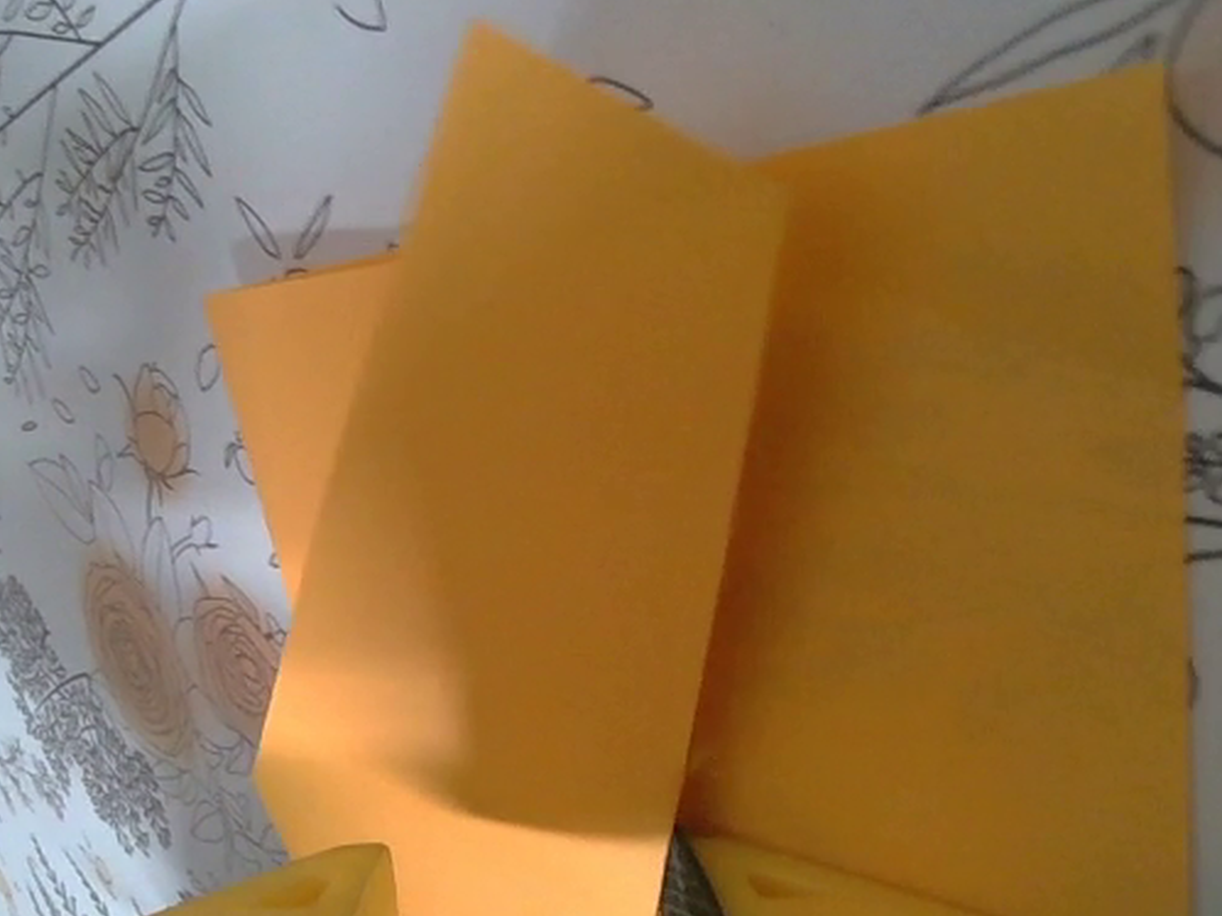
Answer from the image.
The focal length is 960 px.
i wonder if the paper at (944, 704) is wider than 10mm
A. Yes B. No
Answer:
A.
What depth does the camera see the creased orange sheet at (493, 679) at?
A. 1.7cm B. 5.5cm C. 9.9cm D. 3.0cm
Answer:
C.
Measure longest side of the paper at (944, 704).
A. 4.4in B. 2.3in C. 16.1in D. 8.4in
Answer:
B.
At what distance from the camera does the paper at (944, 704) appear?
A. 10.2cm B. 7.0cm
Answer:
B.
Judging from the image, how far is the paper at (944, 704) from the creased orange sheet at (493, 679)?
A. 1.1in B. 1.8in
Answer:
B.
